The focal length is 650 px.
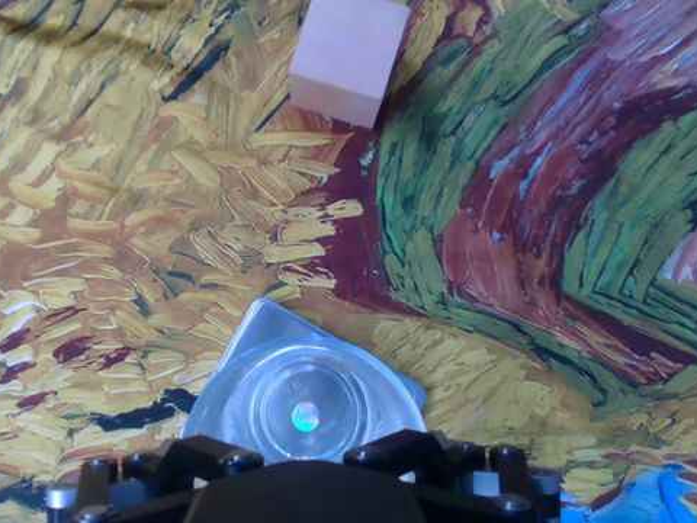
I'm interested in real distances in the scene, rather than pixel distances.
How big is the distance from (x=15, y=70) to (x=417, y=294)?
0.31m

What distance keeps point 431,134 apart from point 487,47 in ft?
0.24

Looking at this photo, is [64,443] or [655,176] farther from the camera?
[655,176]

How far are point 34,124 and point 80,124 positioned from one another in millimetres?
32

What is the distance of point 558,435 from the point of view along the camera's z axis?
435 mm

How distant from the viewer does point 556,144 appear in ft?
1.48

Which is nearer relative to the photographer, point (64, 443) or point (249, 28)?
point (64, 443)

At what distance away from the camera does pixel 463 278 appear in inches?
17.32

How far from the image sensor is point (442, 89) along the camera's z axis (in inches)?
17.78

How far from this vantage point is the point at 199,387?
0.43 metres

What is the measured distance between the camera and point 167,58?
0.45 metres

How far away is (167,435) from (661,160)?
1.234ft

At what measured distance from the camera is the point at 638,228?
1.476 feet

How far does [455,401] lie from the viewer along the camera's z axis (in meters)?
0.43

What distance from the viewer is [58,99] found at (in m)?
0.44

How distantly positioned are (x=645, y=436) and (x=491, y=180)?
193 millimetres

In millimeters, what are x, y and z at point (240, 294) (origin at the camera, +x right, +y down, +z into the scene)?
(-72, 22, 434)

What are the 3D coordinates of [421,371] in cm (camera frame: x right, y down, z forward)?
(4.8, 7.2, 43.4)

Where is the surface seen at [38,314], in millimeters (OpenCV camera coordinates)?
(-206, 35, 428)

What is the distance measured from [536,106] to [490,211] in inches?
3.11
